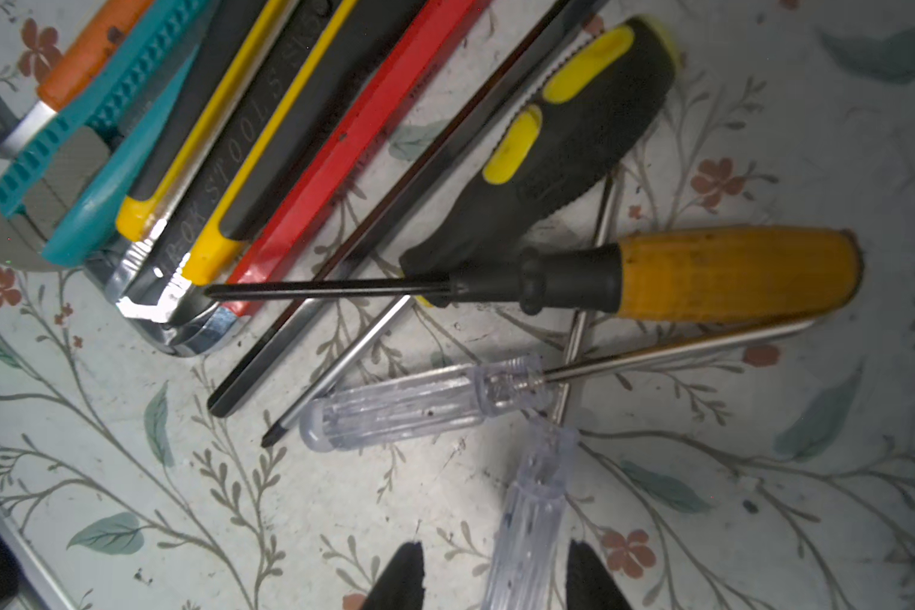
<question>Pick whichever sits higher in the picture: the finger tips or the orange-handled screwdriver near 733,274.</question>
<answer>The orange-handled screwdriver near 733,274.</answer>
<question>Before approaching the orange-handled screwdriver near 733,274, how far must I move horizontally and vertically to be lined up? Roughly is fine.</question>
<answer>6 centimeters right, 6 centimeters up.</answer>
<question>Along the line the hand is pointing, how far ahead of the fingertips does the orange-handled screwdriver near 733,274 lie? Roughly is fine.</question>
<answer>Approx. 3 centimeters.</answer>
